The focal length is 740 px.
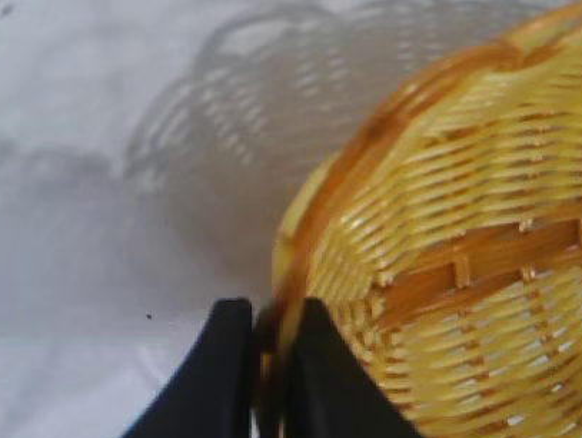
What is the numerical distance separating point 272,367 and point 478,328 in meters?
0.089

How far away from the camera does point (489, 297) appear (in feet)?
0.593

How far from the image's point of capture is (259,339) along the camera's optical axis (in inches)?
4.17

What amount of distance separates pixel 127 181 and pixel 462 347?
87mm

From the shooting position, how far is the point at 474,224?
0.572ft

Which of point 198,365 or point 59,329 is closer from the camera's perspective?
point 198,365

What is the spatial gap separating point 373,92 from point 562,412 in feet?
0.298

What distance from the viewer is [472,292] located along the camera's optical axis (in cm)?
17.9

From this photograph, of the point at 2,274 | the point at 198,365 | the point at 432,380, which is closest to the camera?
the point at 198,365

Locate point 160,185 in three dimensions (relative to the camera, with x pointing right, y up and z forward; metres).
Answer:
(-0.029, 0.008, 0.166)

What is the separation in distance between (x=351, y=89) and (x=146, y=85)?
5.4 centimetres

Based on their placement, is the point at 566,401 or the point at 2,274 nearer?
the point at 2,274

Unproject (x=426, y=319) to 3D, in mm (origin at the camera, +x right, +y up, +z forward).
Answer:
(32, -23, 175)

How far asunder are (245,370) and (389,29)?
0.116 metres

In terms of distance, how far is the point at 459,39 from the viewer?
0.198 metres

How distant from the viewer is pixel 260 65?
171mm

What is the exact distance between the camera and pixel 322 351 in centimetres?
10.2

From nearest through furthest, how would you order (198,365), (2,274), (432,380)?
(198,365) → (2,274) → (432,380)

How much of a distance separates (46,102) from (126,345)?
0.059 meters

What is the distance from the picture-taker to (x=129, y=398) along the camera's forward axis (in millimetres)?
176

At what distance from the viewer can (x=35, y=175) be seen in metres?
0.151

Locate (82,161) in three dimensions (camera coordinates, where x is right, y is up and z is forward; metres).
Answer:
(-0.044, 0.012, 0.156)

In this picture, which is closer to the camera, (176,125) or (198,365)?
(198,365)
